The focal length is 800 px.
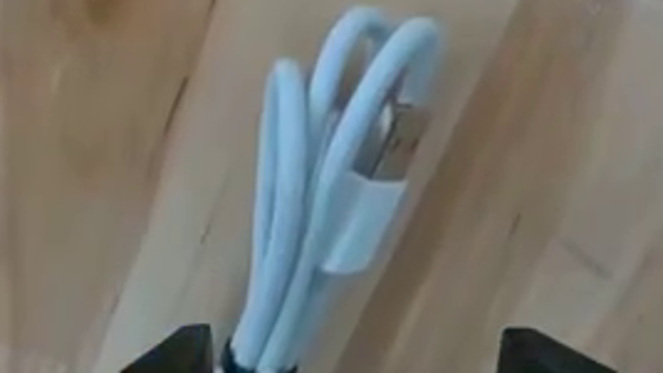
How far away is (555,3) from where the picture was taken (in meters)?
0.132

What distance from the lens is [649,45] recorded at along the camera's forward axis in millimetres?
137

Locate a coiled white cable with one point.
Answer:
(315, 277)

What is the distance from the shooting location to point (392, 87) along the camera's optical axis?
123 millimetres

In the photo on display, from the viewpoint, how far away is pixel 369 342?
149mm

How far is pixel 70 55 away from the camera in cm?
12.3

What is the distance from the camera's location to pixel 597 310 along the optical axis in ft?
0.506

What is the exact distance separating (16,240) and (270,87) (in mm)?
50

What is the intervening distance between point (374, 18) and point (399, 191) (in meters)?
0.027

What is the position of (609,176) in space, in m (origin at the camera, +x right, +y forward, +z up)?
(0.049, 0.145, 0.002)

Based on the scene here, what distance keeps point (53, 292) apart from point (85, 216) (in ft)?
0.051

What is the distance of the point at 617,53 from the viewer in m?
0.137

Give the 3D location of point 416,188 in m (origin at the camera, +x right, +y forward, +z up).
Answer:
(0.014, 0.140, -0.001)

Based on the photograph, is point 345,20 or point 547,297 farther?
point 547,297

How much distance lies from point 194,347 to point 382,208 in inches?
1.67

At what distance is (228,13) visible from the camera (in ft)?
0.408

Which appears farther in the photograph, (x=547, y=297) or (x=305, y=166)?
(x=547, y=297)
